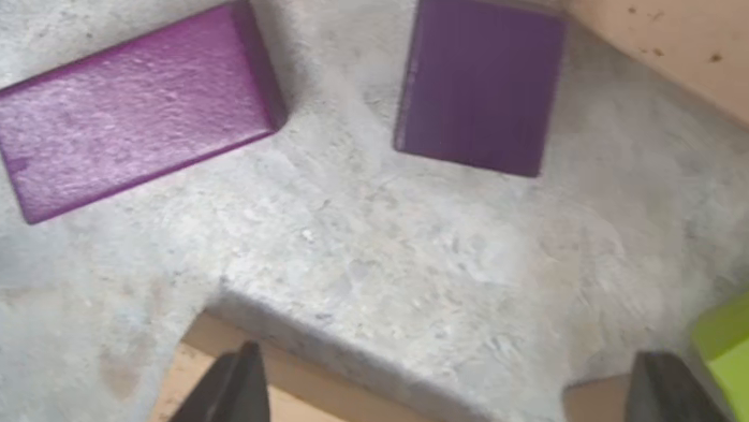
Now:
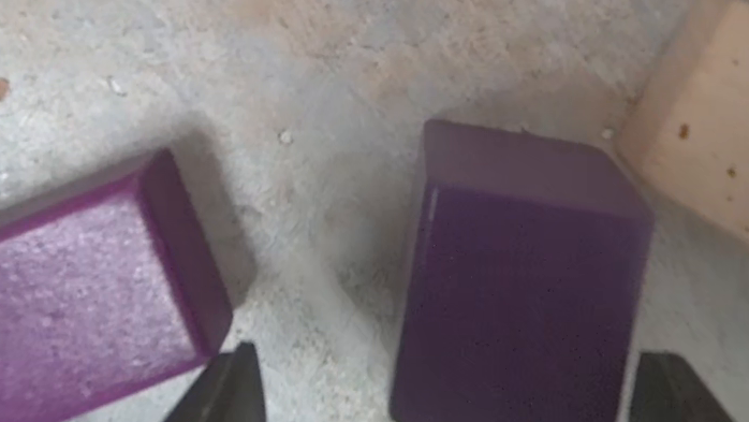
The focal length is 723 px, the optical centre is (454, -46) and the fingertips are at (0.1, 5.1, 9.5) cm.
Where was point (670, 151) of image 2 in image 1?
out of view
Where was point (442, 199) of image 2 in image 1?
[426, 3]
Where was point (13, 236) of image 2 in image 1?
[147, 47]
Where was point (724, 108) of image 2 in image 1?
out of view
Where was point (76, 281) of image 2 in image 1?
[187, 79]
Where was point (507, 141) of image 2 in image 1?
out of view
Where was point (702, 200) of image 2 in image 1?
[610, 29]
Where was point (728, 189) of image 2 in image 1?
[629, 22]
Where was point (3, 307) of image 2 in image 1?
[138, 94]
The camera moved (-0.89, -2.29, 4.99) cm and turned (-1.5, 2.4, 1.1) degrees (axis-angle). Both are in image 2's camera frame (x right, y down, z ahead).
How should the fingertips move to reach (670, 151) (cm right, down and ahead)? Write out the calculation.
In image 1: out of view, so can't triangulate
Depth by eye ≈ 10.4 cm
Right of the camera = (x - centre x) * depth / focal length = (670 - 454) * 10.4 / 723 = 3.1 cm
Down from the camera = (y - centre y) * depth / focal length = (151 - (-46)) * 10.4 / 723 = 2.8 cm
Offset = (right, down, depth) - fingertips = (3.1, 2.8, 10.4) - (0.1, 5.1, 9.5) = (3.0, -2.3, 0.9) cm
Would closing now pinch that exact spot? no
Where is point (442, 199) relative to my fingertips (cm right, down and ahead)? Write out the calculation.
In image 1: (426, 3)
Lens distortion: small
With the camera's turn undone = (426, 3) rotated by (1.5, -2.4, -1.1) degrees = (396, -15)
Parallax in y = -15 - 199 = -214 px
Pixels from centre = -15 - (-46) = 31 px
Depth = (focal length * move down - pixels from centre * move ahead) / parallax = (723 * (-2.29) - 31 * 4.99) / (-214) = (-1655.67 - 154.69) / (-214) = -1810.36 / (-214) = 8.5 cm
Right of the camera ≈ -0.1 cm
Down from the camera ≈ 2.7 cm
Offset = (right, down, depth) - fingertips = (-0.1, 2.7, 8.5) - (0.1, 5.1, 9.5) = (-0.2, -2.4, -1.0) cm
Would closing now pinch that exact spot? no
